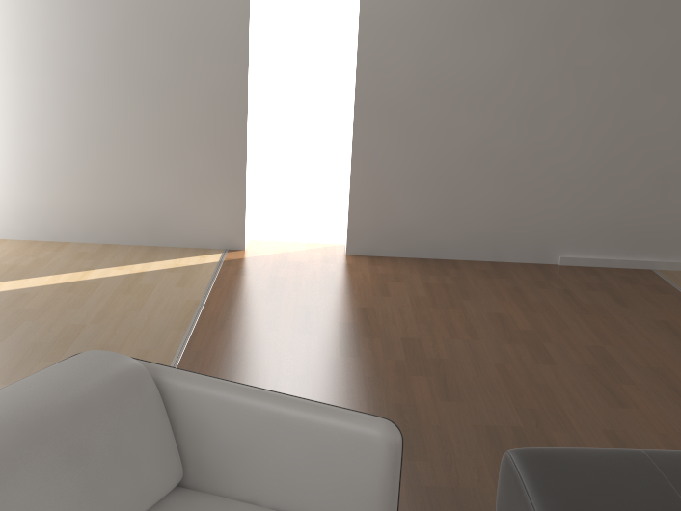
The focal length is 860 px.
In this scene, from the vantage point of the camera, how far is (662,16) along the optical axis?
18.3ft

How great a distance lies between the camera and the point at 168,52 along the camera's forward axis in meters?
5.59

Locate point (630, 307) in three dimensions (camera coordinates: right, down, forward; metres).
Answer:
(1.75, 0.31, 5.12)

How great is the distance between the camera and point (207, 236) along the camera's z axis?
5913mm

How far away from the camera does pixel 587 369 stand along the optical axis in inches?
162

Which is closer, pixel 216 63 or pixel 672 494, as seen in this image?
pixel 672 494

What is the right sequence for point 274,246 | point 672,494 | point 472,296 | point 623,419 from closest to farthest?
point 672,494 < point 623,419 < point 472,296 < point 274,246

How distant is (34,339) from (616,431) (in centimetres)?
271

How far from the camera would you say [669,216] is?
592 centimetres

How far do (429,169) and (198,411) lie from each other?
3902 millimetres

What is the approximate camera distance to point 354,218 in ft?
19.3

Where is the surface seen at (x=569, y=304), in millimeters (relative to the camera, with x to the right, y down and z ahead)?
(1378, 293, 5119)

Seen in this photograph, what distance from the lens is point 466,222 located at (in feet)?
19.4

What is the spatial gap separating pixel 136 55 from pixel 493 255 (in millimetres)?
2750

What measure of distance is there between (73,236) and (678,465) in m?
4.49

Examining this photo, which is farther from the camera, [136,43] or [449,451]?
[136,43]

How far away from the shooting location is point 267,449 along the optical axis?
2095 mm

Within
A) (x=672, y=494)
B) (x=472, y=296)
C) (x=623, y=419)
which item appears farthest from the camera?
(x=472, y=296)

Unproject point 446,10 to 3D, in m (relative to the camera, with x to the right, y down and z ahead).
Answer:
(0.68, -1.58, 5.54)

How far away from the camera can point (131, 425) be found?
80.6 inches

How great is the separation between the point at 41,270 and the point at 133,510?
3534mm

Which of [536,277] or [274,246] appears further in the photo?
[274,246]

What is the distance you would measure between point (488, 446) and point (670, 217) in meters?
3.31
